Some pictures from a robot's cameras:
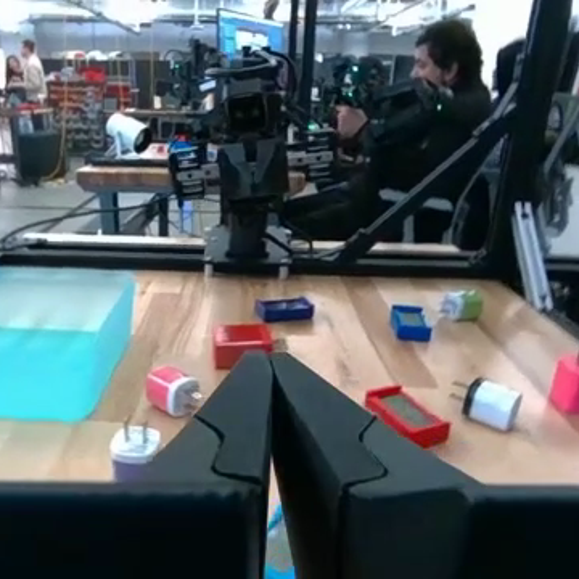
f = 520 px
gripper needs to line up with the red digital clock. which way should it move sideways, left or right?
right
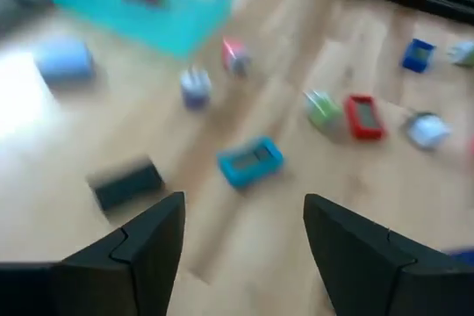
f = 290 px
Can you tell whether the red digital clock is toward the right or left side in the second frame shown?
right
